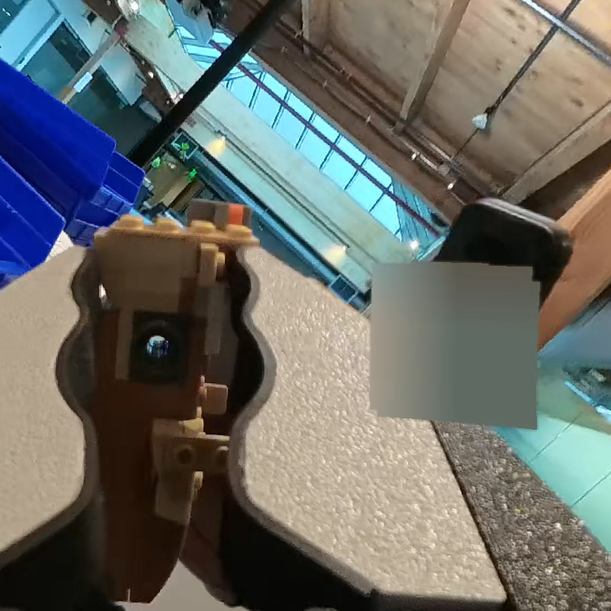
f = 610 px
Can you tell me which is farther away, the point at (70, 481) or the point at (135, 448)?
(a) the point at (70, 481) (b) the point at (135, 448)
(b) the point at (135, 448)
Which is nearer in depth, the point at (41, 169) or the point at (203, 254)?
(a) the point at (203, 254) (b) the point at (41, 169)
(a) the point at (203, 254)
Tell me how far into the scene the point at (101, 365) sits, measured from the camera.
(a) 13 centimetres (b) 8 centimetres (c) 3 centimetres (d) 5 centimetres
(a) 13 centimetres
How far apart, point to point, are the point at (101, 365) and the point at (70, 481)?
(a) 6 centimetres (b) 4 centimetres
(a) 6 centimetres
